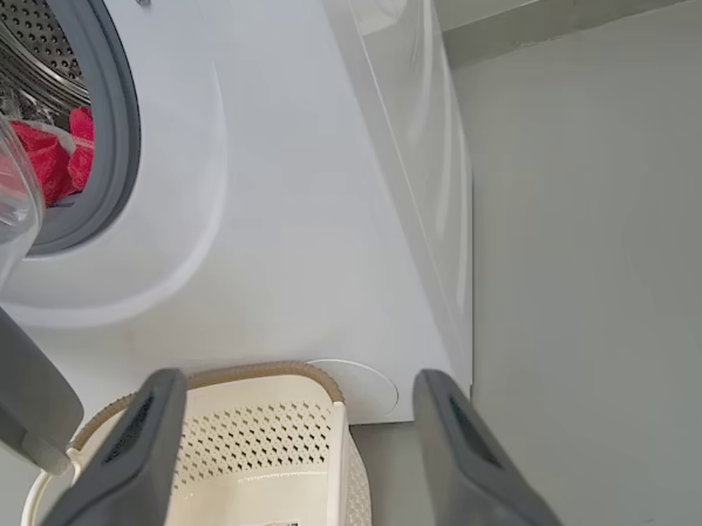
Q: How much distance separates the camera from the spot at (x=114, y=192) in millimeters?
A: 436mm
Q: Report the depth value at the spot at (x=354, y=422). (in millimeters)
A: 582mm
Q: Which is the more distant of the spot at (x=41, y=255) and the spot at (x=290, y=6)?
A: the spot at (x=41, y=255)
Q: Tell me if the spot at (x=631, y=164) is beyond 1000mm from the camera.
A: no
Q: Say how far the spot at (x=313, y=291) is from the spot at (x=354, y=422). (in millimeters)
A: 189mm
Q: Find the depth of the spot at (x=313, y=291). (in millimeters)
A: 460mm
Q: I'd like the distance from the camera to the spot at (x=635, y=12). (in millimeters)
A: 1064mm
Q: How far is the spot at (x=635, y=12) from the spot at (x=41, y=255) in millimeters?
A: 1013mm
